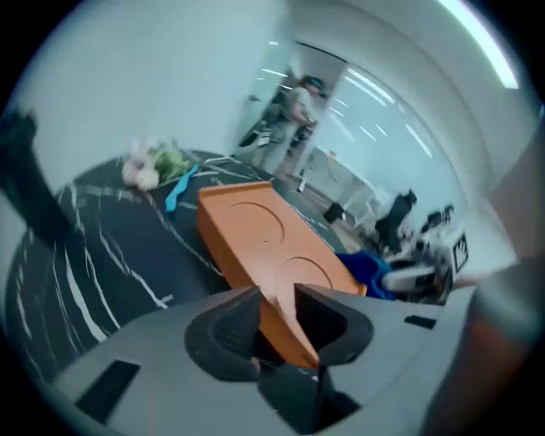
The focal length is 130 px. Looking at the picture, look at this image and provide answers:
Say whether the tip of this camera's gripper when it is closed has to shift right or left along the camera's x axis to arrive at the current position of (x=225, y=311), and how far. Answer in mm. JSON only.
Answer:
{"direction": "left", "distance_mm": 36}

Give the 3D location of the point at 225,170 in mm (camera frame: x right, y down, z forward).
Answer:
(-147, -149, 355)

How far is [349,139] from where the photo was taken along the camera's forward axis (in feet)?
6.20

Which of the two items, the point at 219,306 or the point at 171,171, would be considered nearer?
the point at 219,306

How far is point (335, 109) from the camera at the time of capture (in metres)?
1.68

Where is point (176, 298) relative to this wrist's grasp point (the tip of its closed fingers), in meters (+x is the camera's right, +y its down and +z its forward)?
(-0.127, 0.042, 0.010)

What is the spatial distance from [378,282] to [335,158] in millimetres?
2316

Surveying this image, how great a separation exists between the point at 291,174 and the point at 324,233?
93.35 inches

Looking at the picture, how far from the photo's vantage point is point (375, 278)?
0.515 ft

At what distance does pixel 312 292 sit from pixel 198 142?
1.57 metres

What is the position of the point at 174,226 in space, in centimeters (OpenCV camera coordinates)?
(-16.4, 1.0, 18.0)

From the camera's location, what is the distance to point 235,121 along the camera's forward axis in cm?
138.3

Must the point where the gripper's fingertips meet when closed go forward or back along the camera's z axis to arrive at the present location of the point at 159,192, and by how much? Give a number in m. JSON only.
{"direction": "forward", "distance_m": 0.096}

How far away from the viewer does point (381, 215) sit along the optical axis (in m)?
2.18

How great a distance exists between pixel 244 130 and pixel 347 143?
179.8 centimetres

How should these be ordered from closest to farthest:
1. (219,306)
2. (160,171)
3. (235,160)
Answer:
(219,306) → (160,171) → (235,160)

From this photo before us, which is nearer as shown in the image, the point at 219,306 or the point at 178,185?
the point at 219,306

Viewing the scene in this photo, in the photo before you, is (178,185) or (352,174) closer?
(178,185)

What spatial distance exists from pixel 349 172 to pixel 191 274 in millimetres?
2612

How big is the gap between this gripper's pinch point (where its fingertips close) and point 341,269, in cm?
11.5

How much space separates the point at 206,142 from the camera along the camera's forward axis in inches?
47.39

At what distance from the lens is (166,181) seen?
0.23 metres

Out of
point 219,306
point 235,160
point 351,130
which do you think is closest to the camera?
point 219,306

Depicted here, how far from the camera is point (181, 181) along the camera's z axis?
0.797 feet

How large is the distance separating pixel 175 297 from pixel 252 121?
2258 mm

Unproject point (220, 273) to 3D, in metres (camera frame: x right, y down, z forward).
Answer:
(-0.076, 0.076, 0.168)

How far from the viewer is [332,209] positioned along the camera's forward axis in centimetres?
187.4
